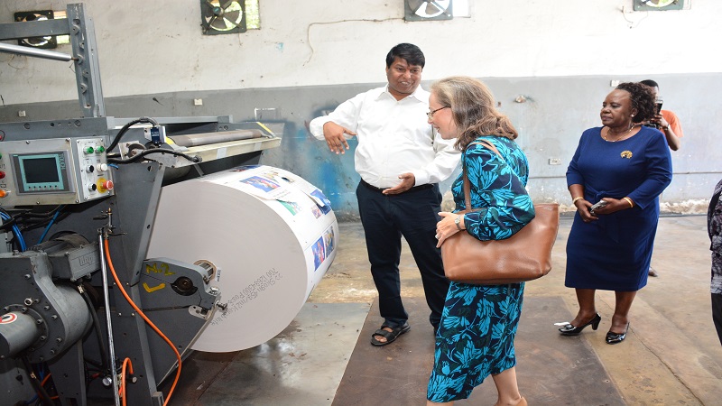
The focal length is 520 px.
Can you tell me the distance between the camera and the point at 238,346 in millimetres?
2217

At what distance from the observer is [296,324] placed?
2967 millimetres

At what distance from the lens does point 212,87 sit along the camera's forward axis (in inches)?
221

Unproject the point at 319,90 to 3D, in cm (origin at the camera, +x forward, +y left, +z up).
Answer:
(551, 44, 119)

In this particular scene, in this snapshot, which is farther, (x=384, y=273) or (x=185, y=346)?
(x=384, y=273)

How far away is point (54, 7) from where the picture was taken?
5.63m

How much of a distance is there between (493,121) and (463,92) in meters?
0.13

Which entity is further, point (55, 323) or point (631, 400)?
point (631, 400)

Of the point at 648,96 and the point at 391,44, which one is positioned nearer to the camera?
the point at 648,96

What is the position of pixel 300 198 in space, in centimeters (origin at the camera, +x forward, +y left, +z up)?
(241, 28, 2)

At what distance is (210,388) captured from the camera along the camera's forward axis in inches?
90.5

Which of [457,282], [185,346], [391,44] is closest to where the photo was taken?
[457,282]

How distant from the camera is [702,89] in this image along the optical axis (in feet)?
17.4

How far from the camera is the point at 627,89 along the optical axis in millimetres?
2459

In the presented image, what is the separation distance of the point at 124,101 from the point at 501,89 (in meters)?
4.07

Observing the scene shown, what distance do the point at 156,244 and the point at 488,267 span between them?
136 cm

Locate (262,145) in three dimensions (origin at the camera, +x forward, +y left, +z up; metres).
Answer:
(2.79, 0.53, 0.31)

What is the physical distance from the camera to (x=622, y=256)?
8.27ft

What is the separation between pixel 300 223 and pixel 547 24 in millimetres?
4181

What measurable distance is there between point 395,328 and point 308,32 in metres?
3.70

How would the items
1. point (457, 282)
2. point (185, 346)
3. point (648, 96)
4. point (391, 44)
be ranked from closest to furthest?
1. point (457, 282)
2. point (185, 346)
3. point (648, 96)
4. point (391, 44)

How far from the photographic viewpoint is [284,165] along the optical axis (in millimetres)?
5754

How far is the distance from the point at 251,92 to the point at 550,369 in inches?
169
